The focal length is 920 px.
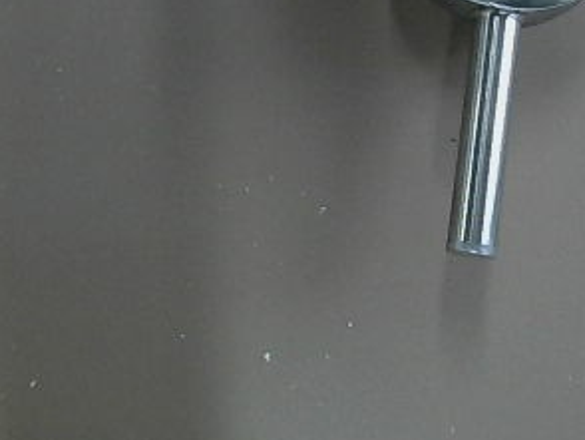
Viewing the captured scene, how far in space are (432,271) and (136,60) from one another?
0.510ft

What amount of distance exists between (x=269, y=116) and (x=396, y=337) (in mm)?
108

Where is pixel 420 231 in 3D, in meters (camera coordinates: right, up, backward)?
(0.055, -0.005, -0.391)

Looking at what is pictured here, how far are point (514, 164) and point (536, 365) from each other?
8.6cm

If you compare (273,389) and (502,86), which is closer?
(502,86)

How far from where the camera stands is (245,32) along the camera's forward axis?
0.394 m

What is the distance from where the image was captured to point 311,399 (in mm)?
393

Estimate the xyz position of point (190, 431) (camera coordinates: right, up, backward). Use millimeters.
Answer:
(-42, -87, -395)

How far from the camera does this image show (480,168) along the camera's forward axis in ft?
1.111

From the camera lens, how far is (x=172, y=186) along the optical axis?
15.57 inches

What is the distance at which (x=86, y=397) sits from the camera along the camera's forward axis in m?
0.397

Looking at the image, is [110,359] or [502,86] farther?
[110,359]

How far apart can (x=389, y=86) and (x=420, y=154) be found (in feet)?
0.106

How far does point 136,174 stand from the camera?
0.396 m

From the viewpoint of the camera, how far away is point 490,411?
1.279ft

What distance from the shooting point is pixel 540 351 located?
0.389 m

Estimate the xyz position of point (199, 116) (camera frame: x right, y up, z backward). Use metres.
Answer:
(-0.039, 0.044, -0.395)

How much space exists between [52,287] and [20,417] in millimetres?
54

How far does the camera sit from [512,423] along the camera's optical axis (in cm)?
38.9
